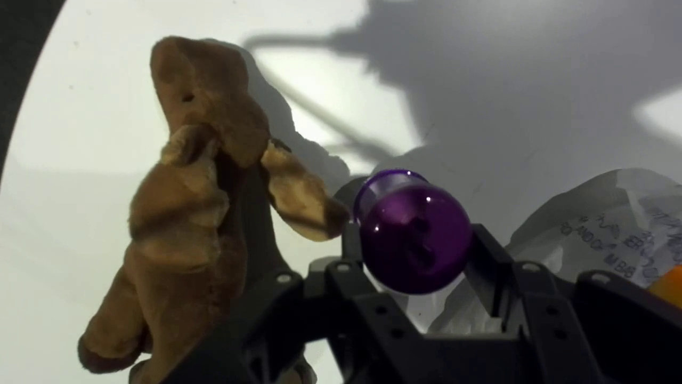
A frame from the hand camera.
Planning a pinch grasp: is the purple container narrower than the 3in finger gap? (Y/N)
Answer: Y
For the log: distance between the brown plush animal located at (176,288) and the purple container located at (411,217) (inches)? Leave out the unit.
Answer: 4
Tell me which of the brown plush animal and the purple container sits nearer to the lens.
Answer: purple container
